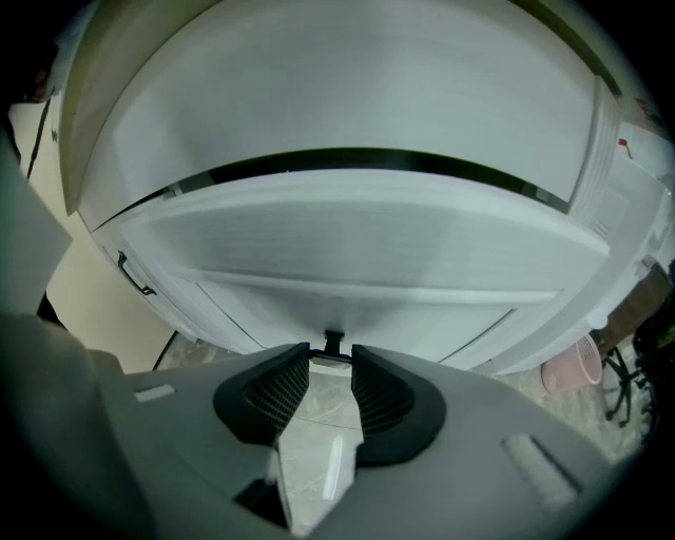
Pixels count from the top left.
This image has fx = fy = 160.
I wonder if point (x=308, y=409) is further away from the camera than point (x=218, y=353).
no

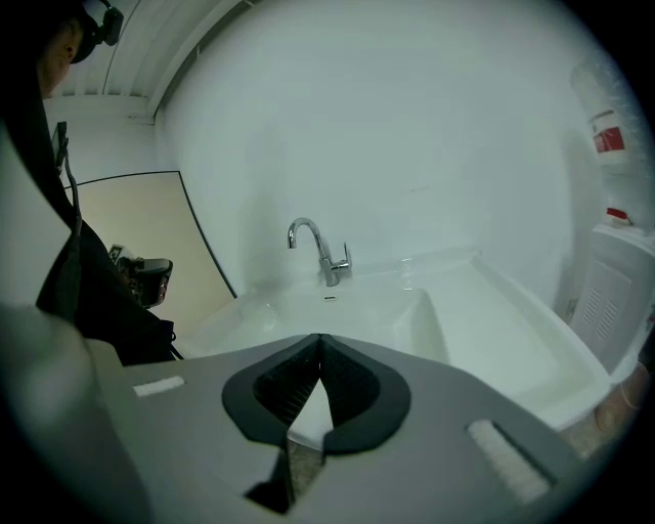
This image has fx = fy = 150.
I wonder if the basin near (x=409, y=318) is further away from the camera than point (x=428, y=319).
yes

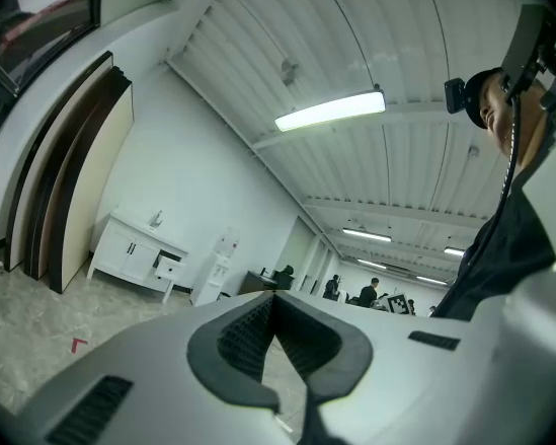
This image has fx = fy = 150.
I wonder if point (x=227, y=196) is further away from the camera than the cabinet near (x=135, y=251).
yes

